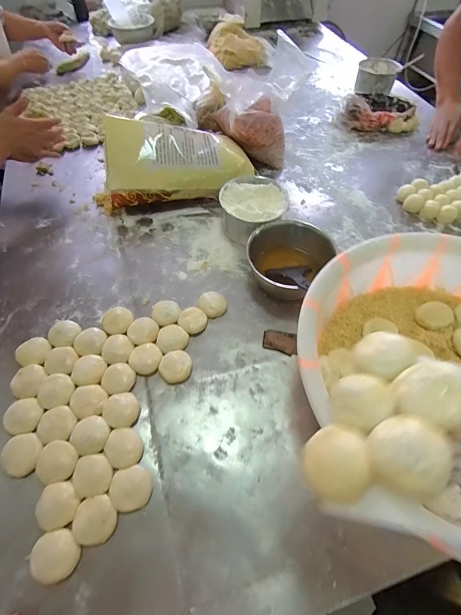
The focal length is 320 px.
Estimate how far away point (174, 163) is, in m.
0.72
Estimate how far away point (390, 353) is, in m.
0.30
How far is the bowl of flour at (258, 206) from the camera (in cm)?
73.6
